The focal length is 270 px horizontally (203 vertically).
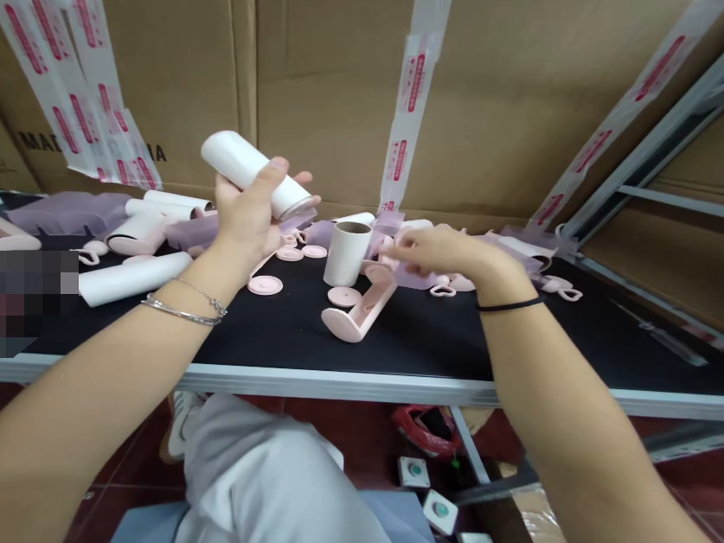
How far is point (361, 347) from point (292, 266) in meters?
0.17

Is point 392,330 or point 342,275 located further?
point 342,275

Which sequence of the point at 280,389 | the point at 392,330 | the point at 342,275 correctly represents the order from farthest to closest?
the point at 342,275
the point at 392,330
the point at 280,389

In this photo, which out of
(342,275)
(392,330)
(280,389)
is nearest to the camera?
(280,389)

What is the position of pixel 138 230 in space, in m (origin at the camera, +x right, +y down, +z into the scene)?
(-0.289, -0.070, 0.312)

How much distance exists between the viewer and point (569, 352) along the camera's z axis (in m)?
0.22

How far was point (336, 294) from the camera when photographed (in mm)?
314

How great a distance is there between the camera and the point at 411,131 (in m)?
0.43

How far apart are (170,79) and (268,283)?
16.01 inches

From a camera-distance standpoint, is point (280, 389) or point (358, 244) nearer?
point (280, 389)

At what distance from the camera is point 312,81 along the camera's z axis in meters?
0.37

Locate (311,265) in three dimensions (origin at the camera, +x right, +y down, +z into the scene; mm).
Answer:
(-72, -12, 373)

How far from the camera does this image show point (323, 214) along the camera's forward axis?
52.2 centimetres

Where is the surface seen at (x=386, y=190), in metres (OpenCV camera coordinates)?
(0.041, -0.197, 0.502)

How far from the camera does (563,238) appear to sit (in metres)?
0.60

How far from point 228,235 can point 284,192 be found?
6.9 centimetres

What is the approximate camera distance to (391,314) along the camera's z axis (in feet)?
1.05

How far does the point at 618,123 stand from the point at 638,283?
34.0 cm

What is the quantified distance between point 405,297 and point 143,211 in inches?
16.26

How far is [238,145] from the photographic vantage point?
0.701 ft

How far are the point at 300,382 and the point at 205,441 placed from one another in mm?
392

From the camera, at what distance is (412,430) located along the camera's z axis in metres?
0.86
